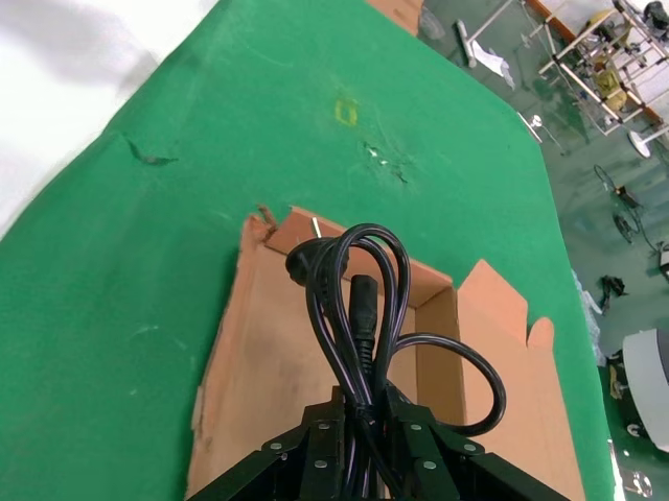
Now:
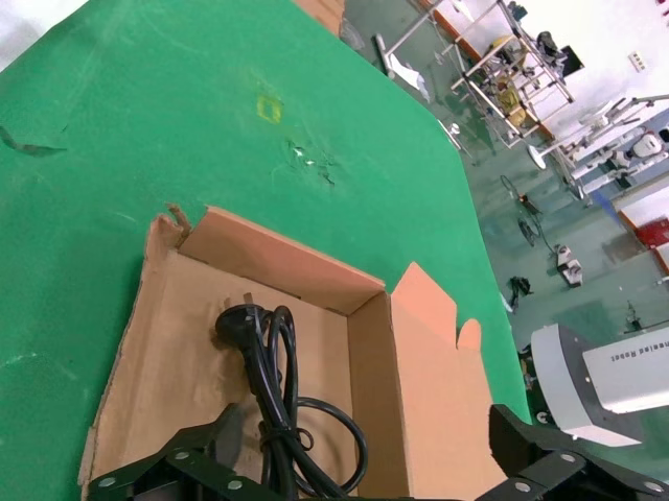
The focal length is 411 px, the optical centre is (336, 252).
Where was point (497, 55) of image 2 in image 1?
[594, 33]
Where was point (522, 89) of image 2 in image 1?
[623, 68]
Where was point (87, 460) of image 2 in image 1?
[197, 411]
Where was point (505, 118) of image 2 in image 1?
[602, 102]
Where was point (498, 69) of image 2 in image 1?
[595, 48]
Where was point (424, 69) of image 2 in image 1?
[510, 54]
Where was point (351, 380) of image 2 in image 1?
[417, 368]
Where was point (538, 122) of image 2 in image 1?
[642, 105]
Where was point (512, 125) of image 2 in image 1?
[610, 110]
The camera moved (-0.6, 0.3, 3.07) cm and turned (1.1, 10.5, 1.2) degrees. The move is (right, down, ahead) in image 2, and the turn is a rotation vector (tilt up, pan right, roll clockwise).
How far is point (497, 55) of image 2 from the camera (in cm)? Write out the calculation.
Same point in image 1: (594, 33)
Lens distortion: small
With the camera's turn undone = (594, 33) rotated by (-1.1, -10.5, -1.2) degrees = (493, 58)
Parallax in x = 493 − 497 = -4 px, too small to triangulate
Estimated depth ≈ 438.3 cm
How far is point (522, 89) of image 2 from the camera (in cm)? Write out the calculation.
Same point in image 1: (623, 68)
Lens distortion: small
With the camera's turn undone = (623, 68) rotated by (-1.1, -10.5, -1.2) degrees = (518, 90)
Parallax in x = 518 − 522 = -4 px, too small to triangulate
Estimated depth ≈ 432.6 cm
